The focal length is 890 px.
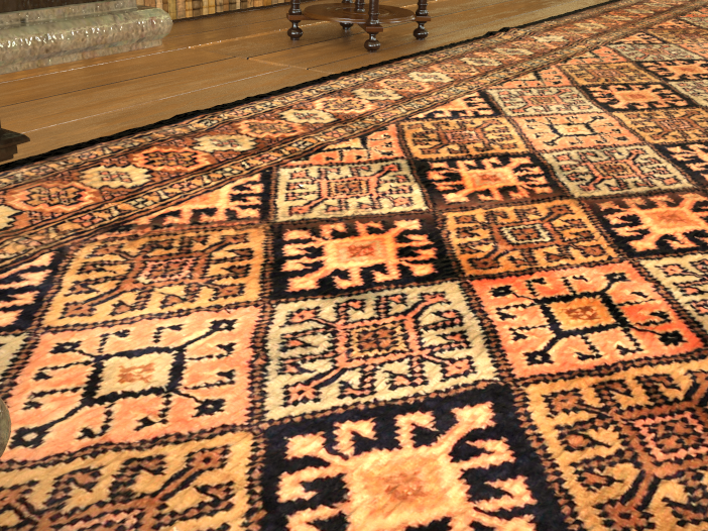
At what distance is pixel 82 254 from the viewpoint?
10.7ft

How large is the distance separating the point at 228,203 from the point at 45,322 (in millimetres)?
1187

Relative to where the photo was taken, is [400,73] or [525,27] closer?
[400,73]

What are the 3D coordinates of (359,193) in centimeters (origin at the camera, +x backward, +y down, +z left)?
(-399, -32, -2)

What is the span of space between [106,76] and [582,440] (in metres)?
4.69

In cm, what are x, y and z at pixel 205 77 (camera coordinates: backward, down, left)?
(-614, -130, 103)

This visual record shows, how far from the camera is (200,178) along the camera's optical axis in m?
4.08

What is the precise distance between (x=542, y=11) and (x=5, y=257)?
7.76 meters

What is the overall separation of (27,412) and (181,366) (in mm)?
433

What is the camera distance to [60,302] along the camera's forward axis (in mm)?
2913

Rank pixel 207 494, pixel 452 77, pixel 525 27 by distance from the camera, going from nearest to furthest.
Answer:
pixel 207 494, pixel 452 77, pixel 525 27

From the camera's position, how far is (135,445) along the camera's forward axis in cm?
222

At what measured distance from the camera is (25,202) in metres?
3.73

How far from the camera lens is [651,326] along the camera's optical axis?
2.91 metres

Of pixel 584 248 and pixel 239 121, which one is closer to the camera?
pixel 584 248

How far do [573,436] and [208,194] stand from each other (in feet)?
7.00

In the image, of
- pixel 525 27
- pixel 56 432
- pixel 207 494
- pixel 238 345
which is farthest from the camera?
pixel 525 27

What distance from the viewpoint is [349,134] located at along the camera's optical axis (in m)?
4.85

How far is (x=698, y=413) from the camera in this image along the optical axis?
2452 millimetres

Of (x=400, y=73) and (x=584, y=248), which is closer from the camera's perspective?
(x=584, y=248)

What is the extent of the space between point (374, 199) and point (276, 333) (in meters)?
1.30

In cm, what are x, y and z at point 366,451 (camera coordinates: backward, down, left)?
(-223, 46, -3)

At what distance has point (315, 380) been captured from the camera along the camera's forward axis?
2.53 meters
